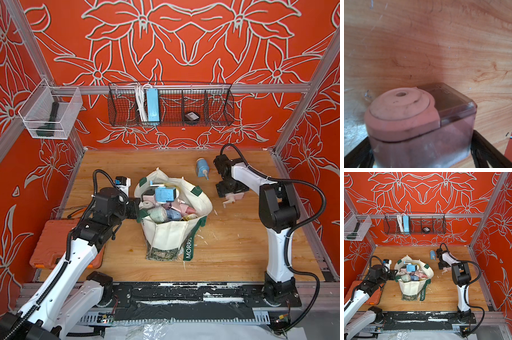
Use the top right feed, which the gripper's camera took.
Measured from the camera, the pink sharpener seen at 409,113 is 2.5 inches away.
For the fingers to line up with the pink sharpener seen at 409,113, the hand should shift 0.4 inches left.
